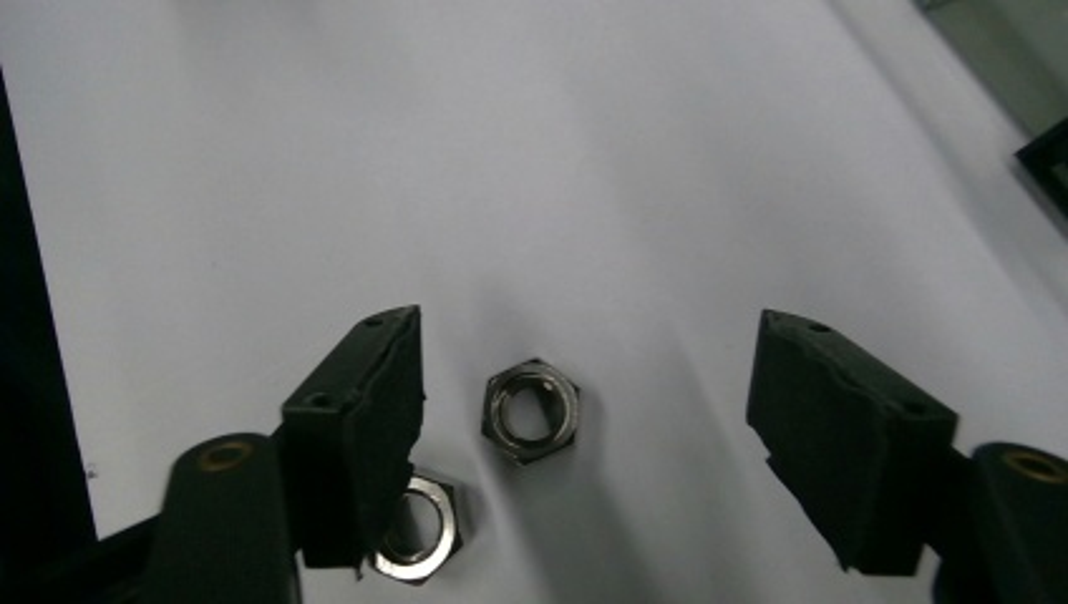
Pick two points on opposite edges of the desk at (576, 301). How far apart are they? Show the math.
Physical span ≈ 24.5 cm
Opposite edges: (51, 301), (1056, 301)
Span in pixels = 1056 - 51 = 1005 px
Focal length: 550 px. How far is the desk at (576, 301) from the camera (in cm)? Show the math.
Depth = focal length * physical span / span in pixels = 550 * 24.5 / 1005 = 13.4 cm
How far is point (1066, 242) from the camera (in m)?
0.123
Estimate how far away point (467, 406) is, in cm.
12.7
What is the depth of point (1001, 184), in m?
0.128
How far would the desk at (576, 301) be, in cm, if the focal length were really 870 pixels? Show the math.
Depth = focal length * physical span / span in pixels = 870 * 24.5 / 1005 = 21.2 cm
